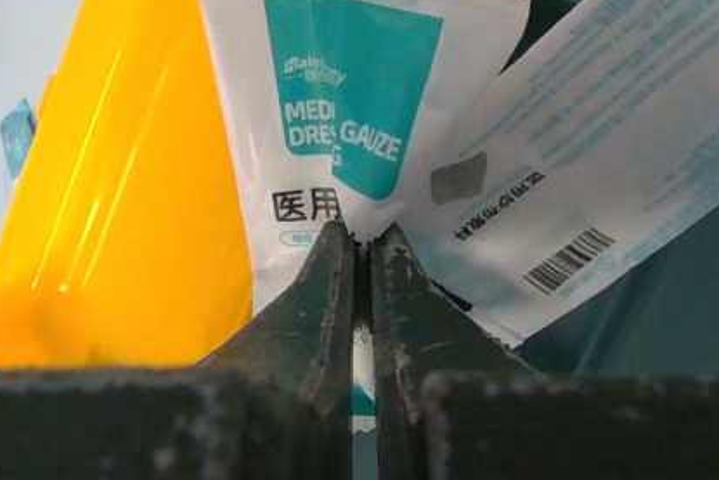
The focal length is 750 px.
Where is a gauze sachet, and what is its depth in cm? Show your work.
Pixel: (359, 44)
Edges: (229, 136), (482, 91)
Span in pixels = sqrt((482 - 229)**2 + (136 - 91)**2) = 257 px
True span ~ 4.6 cm
Depth = focal length * true span / span in pixels = 750 * 4.6 / 257 = 13.4 cm
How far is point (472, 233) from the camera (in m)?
0.148
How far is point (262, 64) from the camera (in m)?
0.130
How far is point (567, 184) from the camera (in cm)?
14.3
